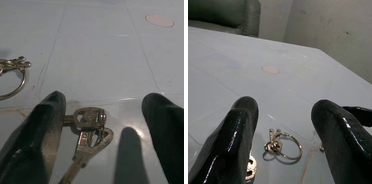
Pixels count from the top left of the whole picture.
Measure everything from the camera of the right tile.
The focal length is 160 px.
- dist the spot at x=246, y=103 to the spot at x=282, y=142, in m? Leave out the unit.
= 0.14
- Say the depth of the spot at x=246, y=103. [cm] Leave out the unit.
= 9
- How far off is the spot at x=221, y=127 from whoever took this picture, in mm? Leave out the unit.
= 66
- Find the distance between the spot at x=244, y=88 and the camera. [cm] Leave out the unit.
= 31
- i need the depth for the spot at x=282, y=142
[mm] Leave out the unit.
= 215
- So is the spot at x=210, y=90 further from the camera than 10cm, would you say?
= Yes.
